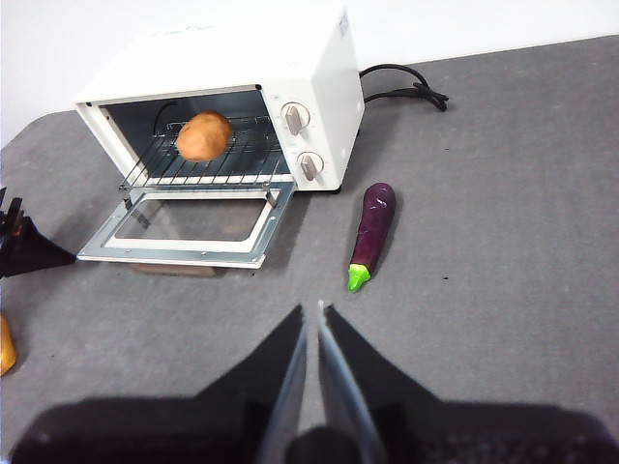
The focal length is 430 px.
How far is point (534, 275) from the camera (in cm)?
48.3
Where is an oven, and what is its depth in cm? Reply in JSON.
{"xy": [280, 76], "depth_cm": 50.6}
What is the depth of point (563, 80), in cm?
71.2
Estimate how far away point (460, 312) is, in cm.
47.4
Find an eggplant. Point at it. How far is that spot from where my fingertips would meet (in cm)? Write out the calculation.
Where the fingertips would meet: pixel (316, 314), depth ≈ 13.4 cm
Eggplant: pixel (379, 198), depth ≈ 56.6 cm
Forward = object depth − fingertip depth = 56.6 − 13.4 = 43.2 cm
Right of the fingertips ≈ 8.1 cm
Down from the fingertips ≈ -6.7 cm
Total distance = √(forward² + right² + down²) = √(43.2² + 8.1² + (-6.7)²) = 44.5 cm
